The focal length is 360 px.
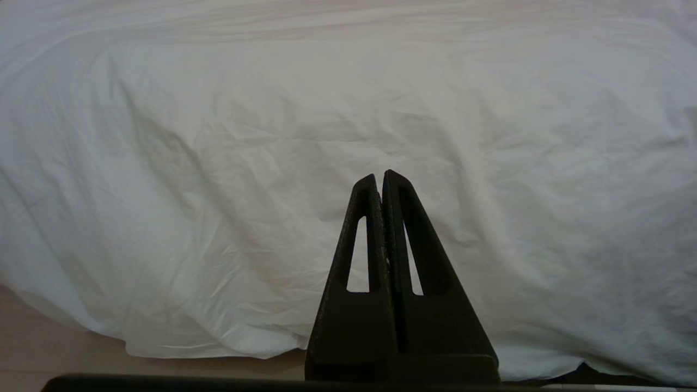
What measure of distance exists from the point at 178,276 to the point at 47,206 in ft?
0.703

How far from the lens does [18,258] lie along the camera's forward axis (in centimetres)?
53.3

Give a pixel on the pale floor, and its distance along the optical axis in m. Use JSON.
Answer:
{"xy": [49, 348], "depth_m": 0.802}

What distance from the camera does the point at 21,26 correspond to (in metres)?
0.555

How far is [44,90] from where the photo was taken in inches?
18.89

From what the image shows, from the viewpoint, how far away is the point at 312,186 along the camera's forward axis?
42.6 cm

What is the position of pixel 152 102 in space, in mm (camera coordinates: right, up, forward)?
(-250, 124, 448)

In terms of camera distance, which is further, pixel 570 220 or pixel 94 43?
pixel 94 43

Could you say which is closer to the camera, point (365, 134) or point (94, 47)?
point (365, 134)

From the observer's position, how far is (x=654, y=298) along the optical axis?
447 millimetres

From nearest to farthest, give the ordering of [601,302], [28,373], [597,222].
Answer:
[597,222] → [601,302] → [28,373]

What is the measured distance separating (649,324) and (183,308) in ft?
2.022

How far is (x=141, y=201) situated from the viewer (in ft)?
1.530

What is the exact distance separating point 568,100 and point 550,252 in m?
0.176

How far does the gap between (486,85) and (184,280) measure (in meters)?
0.453

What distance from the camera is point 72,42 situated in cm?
52.7

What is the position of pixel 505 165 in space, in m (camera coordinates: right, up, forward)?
(0.176, 0.040, 0.406)

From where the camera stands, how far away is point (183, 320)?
0.497 meters
